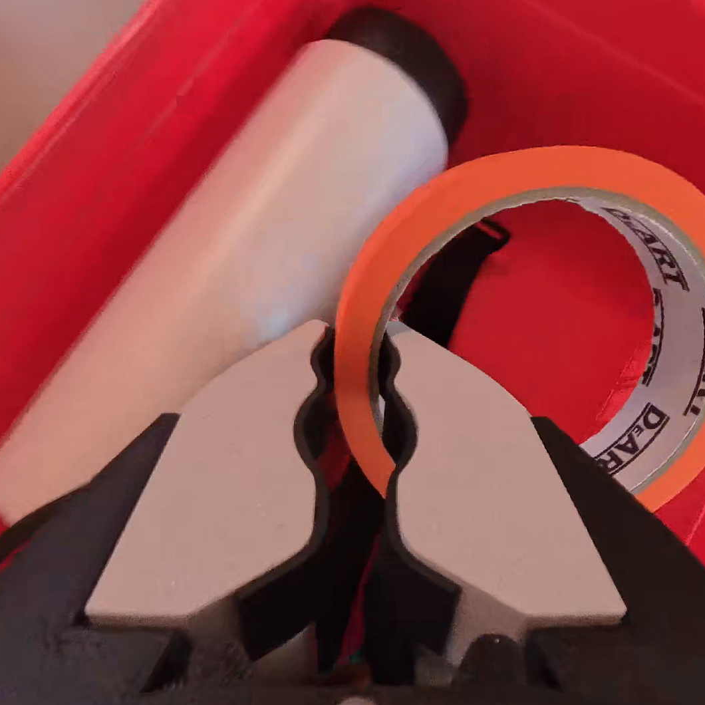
**Question:** If you measured straight from the spot at (596, 44) to the spot at (229, 184) with a ruler, what would you get, in inches? No need to be exact. Leave out the unit.
**Answer:** 5

**Question:** I want to know how far the spot at (16, 483) is from the spot at (255, 209). (Unit: inches) No need to be exact. Leave out the unit.
**Answer:** 4

**Question:** Is it more than 7.4 inches from the camera to the spot at (225, 410)? (yes/no)
**Answer:** No

**Question:** The spot at (225, 410) to the spot at (178, 72), how far, in inches? No need to be exact. Leave out the unit.
**Answer:** 5

